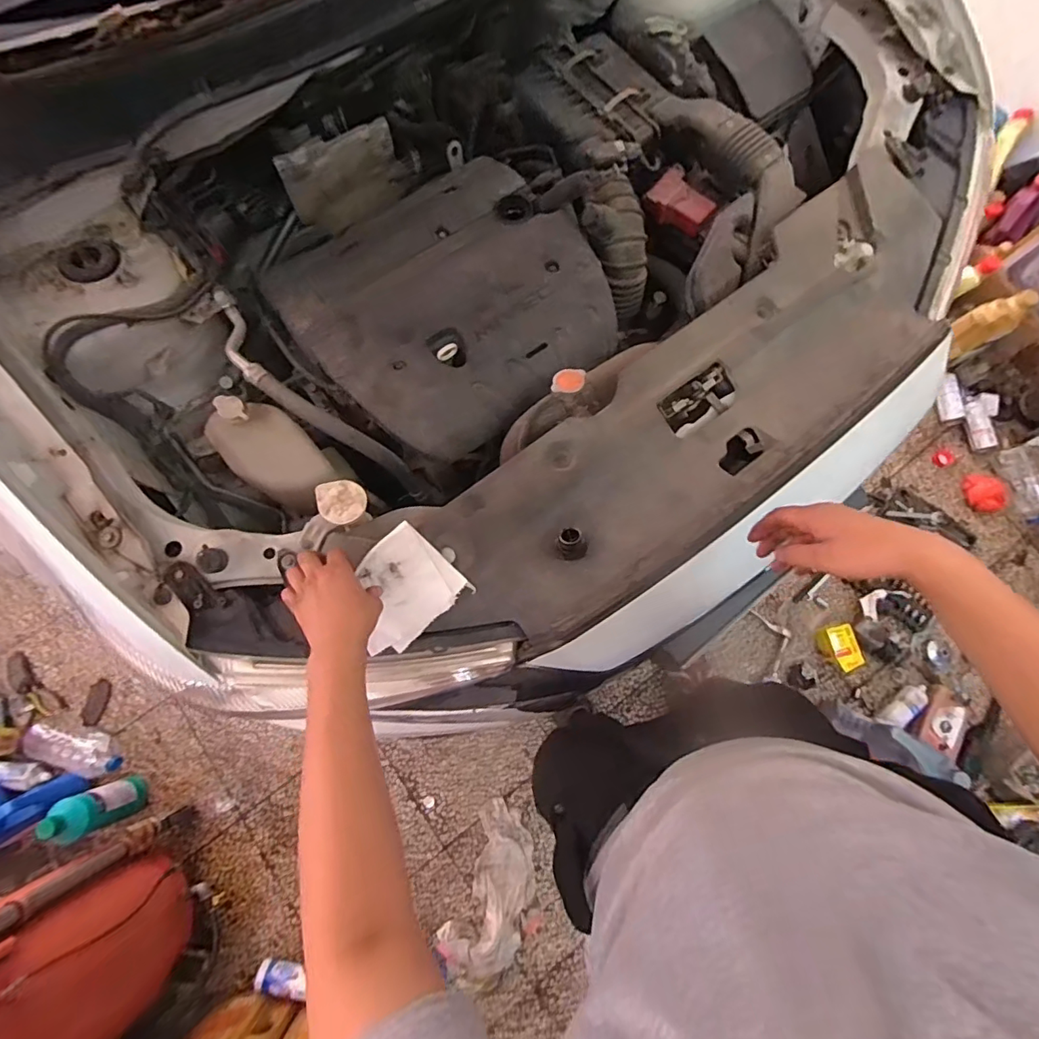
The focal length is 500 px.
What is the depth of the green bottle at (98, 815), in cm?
122.4
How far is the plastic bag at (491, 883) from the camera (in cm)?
126.1
